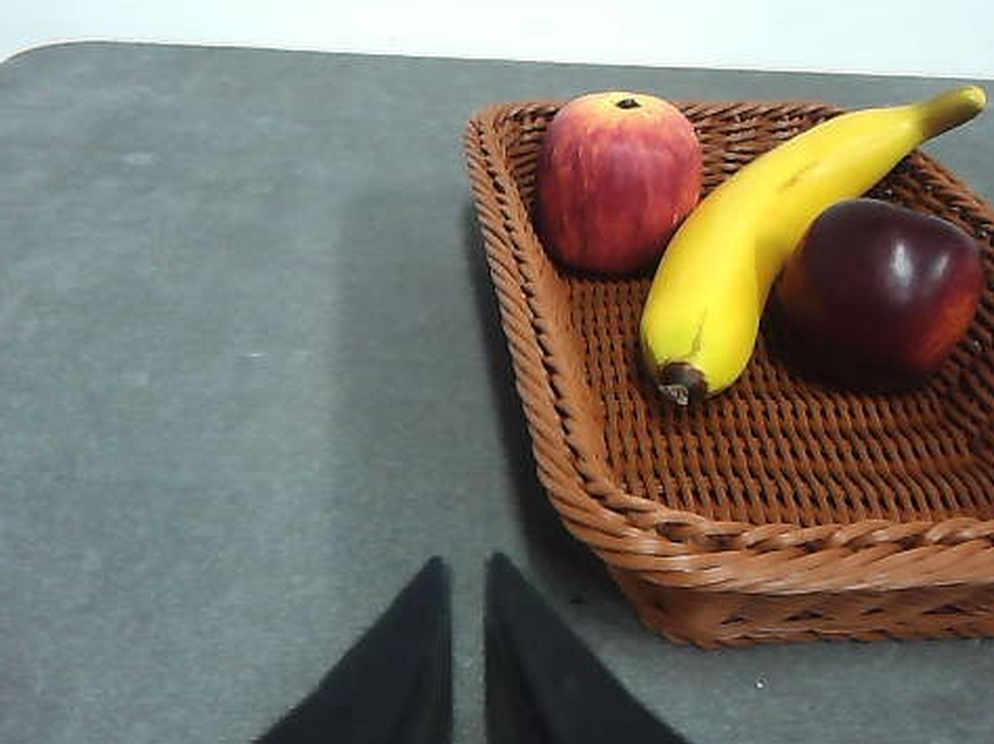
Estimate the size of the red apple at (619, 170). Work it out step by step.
Physical size ≈ 7.4 cm
Opposite edges: (614, 274), (623, 94)
Apparent size = √((623 − 614)² + (274 − 94)²) = 180 px
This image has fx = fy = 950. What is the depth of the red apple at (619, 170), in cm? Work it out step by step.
Distance from the camera = focal length × physical size / apparent size = 950 × 7.4 / 180 = 39.1 cm
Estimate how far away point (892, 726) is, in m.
0.243
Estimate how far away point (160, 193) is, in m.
0.486
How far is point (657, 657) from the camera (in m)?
0.258
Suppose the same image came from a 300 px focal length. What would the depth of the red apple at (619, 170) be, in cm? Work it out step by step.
Distance from the camera = focal length × physical size / apparent size = 300 × 7.4 / 180 = 12.3 cm
